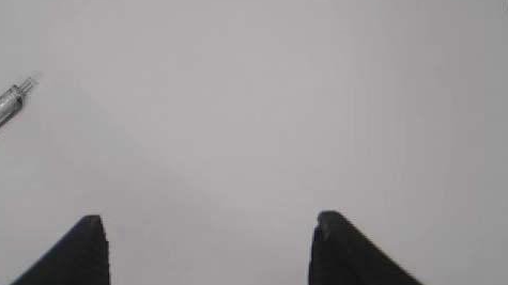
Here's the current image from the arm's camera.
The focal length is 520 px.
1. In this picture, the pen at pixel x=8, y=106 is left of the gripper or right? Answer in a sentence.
The answer is left.
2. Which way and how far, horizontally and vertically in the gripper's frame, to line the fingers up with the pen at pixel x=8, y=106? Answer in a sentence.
Go 13.6 cm to the left and 7.2 cm down.
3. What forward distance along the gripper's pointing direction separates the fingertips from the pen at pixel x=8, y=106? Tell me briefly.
Something like 24.4 cm.
